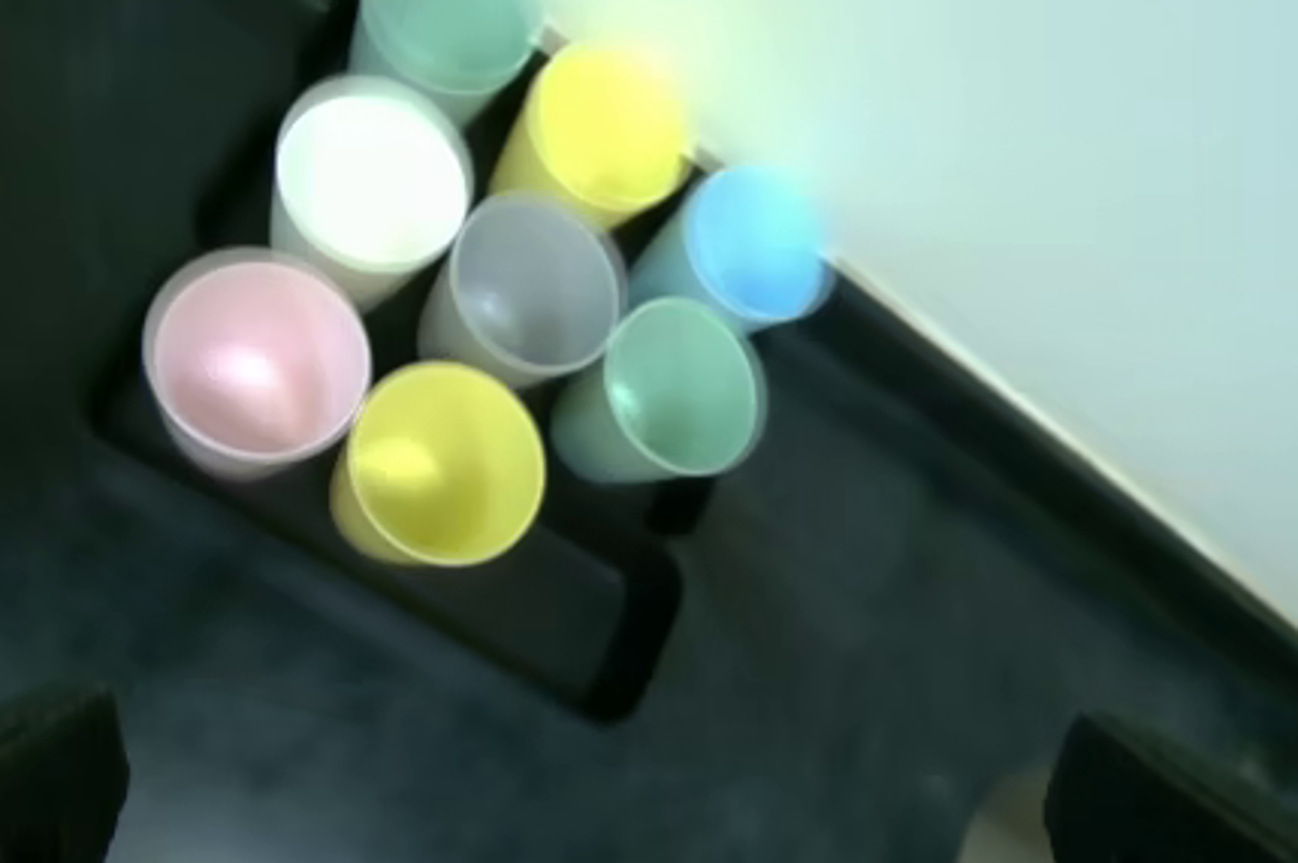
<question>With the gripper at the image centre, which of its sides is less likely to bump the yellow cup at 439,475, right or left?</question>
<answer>right</answer>
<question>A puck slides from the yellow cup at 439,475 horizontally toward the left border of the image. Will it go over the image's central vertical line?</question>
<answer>no</answer>
